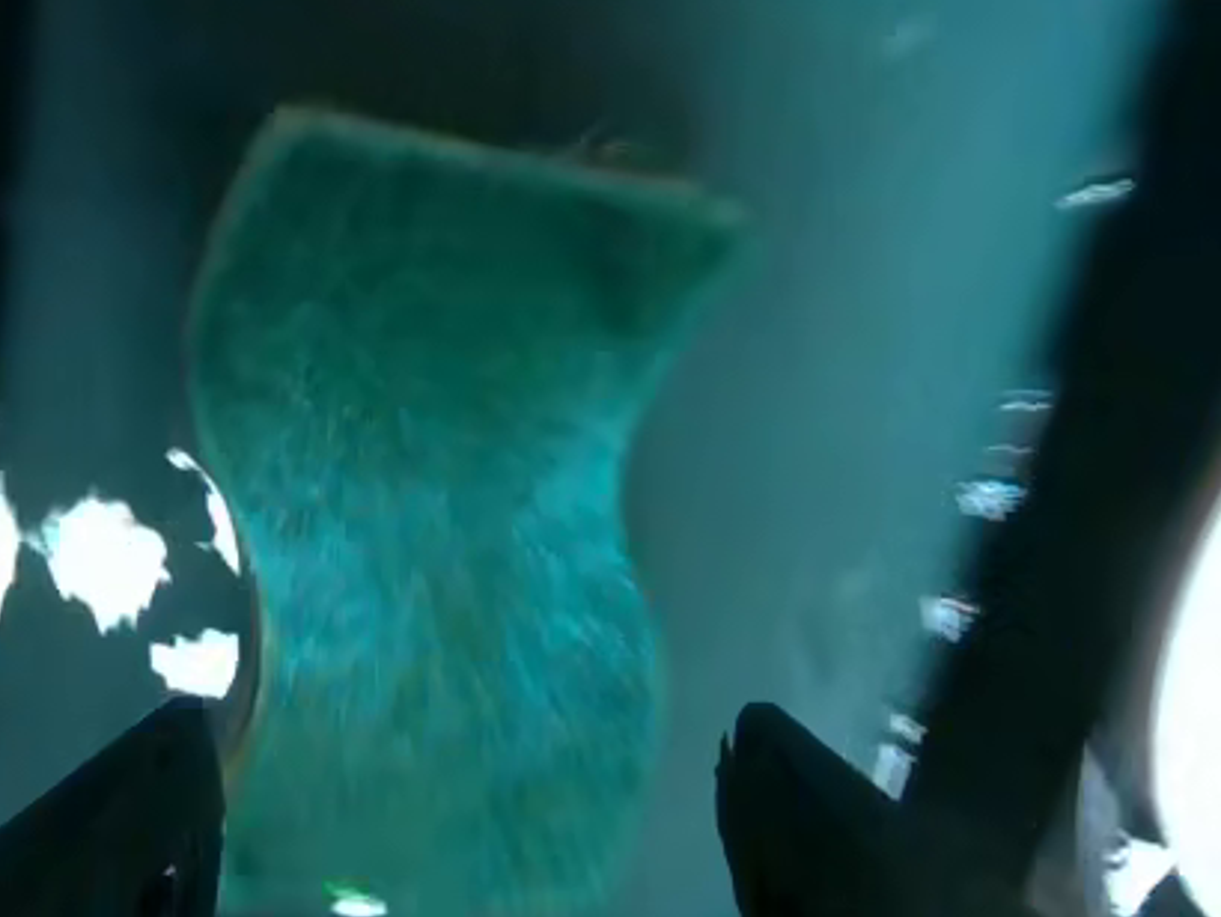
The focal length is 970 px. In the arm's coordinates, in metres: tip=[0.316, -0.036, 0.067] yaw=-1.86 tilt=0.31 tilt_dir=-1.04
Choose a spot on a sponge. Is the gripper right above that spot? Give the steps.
Sponge: pixel (439, 531)
Where the gripper would land: (400, 580)
Gap right in the image ≈ 0.005 m
Gap up in the image ≈ 0.007 m
Image right, in the arm's axes = (cos(yaw), sin(yaw)) = (cos(-1.86), sin(-1.86)) = (-0.285, -0.958)
Image up, in the arm's axes = (-sin(yaw), cos(yaw)) = (0.958, -0.285)
Move = gap right × image right + gap up × image up = 0.005 × (-0.285, -0.958) + 0.007 × (0.958, -0.285) = (0.005, -0.007) m
Goal = tip + move = (0.316, -0.036) + (0.005, -0.007) = (0.321, -0.043) m
Distance to move = √(0.005² + (-0.007)²) = 0.009 m
Lined up (within 0.02 m)? 0.009 < 0.02, so yes
